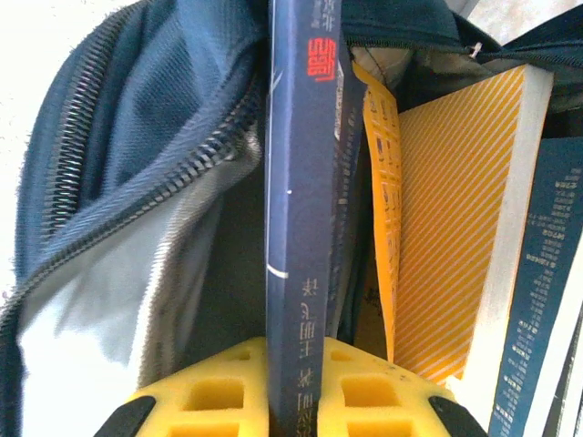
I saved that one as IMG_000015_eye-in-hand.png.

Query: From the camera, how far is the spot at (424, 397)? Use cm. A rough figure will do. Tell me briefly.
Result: That's 6 centimeters.
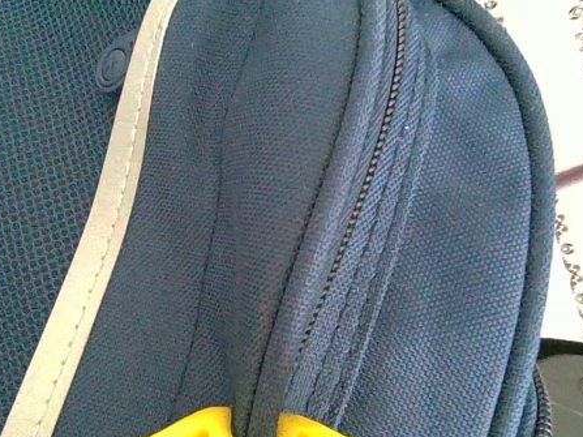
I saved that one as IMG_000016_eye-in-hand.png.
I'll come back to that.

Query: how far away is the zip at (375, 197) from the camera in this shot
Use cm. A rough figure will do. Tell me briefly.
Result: 9 centimeters, roughly.
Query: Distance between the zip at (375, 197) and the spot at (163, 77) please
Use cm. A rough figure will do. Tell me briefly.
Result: Around 7 centimeters, point to point.
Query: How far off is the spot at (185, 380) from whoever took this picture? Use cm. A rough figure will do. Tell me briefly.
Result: About 11 centimeters.
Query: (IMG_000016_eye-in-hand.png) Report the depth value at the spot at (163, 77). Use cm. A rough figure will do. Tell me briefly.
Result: Maybe 13 centimeters.
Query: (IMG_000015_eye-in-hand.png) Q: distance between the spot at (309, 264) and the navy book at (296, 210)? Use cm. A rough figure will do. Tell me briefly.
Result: Best guess: 1 centimeter.
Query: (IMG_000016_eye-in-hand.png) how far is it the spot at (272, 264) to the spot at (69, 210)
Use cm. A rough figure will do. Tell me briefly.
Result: Just about 8 centimeters.
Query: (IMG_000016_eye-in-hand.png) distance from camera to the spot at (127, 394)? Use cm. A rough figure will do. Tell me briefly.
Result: It's about 11 centimeters away.
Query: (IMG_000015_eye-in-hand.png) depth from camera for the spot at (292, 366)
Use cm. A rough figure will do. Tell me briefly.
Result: It's 6 centimeters away.
